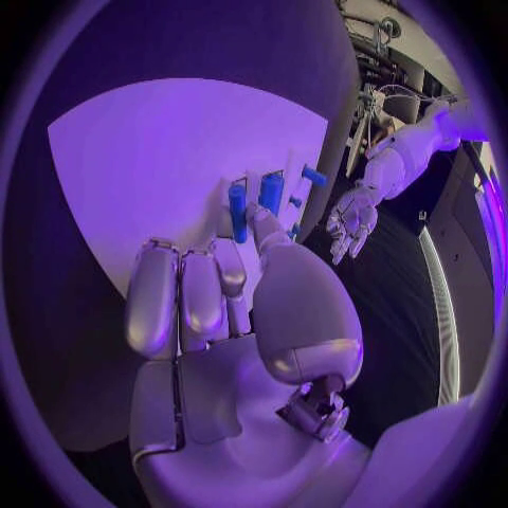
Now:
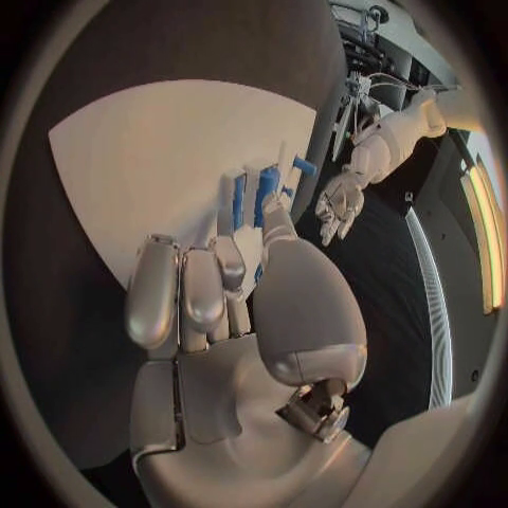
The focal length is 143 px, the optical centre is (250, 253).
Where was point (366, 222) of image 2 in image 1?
[379, 241]
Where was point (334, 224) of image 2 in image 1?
[346, 242]
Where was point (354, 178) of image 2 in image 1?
[367, 193]
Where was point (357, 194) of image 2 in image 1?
[370, 210]
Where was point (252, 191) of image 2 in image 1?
[253, 197]
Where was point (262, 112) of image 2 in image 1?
[267, 116]
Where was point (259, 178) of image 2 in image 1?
[261, 183]
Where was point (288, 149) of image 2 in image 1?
[296, 157]
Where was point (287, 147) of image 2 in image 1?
[294, 155]
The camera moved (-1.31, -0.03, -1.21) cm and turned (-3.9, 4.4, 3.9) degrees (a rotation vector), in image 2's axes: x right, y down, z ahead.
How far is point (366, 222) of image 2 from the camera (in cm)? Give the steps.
Same point in image 1: (379, 241)
Lens distortion: too large to triangulate
Depth by eye: about 136.6 cm
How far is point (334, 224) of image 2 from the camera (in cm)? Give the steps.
Same point in image 1: (346, 242)
Lens distortion: too large to triangulate
Depth by eye: about 33.1 cm
